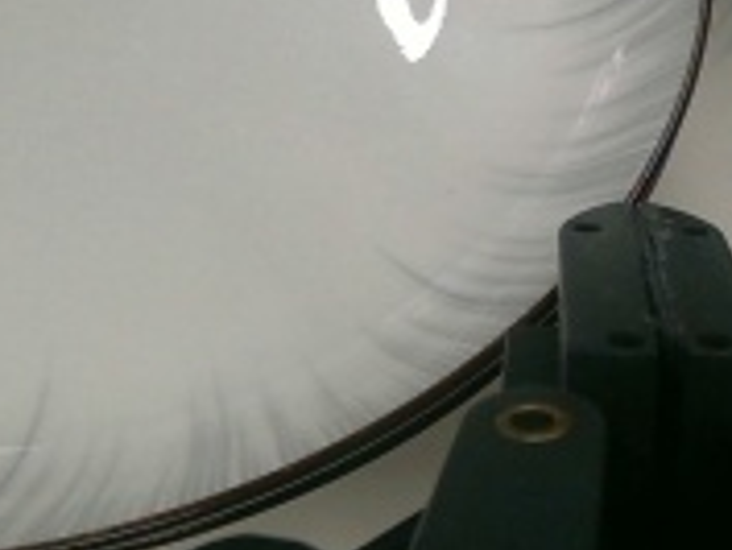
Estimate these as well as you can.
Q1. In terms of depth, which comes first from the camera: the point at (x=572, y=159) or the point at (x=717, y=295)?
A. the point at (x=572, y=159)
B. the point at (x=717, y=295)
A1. B. the point at (x=717, y=295)

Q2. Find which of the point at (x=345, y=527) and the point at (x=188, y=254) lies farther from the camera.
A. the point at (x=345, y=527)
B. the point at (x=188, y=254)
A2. B. the point at (x=188, y=254)

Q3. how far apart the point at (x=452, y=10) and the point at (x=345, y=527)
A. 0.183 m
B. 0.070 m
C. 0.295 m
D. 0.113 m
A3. D. 0.113 m

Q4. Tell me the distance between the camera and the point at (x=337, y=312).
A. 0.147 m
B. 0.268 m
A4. A. 0.147 m

